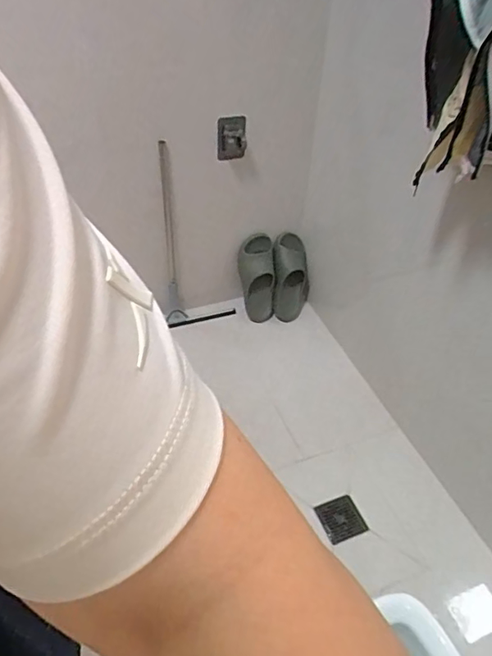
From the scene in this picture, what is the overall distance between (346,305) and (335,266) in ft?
0.378

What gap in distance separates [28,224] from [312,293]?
4.780 feet

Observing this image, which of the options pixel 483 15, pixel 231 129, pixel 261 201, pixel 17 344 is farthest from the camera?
pixel 261 201

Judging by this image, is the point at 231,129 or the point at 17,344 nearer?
the point at 17,344

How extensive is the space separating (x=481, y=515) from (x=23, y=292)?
131.6cm

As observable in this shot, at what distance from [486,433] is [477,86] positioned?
839mm

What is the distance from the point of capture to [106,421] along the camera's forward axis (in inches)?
4.69

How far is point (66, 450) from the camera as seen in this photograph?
0.114 m

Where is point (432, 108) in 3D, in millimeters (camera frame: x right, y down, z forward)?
(316, -372, 877)

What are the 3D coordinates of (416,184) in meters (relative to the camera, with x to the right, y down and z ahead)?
(0.286, -0.241, 0.866)

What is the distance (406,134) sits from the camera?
3.613ft

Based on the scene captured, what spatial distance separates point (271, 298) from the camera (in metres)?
1.551

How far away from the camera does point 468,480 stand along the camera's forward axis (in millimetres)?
1236

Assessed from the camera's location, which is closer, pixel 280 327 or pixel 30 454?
pixel 30 454

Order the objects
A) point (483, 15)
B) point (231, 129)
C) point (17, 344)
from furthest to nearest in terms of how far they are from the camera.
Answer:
point (231, 129) → point (483, 15) → point (17, 344)

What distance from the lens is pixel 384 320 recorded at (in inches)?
55.78

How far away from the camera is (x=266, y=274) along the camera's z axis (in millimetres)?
1518

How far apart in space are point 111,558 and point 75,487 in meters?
0.021

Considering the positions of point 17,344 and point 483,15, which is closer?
point 17,344

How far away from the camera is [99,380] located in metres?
0.119

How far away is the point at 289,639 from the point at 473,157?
795mm

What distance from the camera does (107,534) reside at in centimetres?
12.2

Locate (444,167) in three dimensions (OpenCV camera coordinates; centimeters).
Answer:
(30.7, -24.8, 79.9)
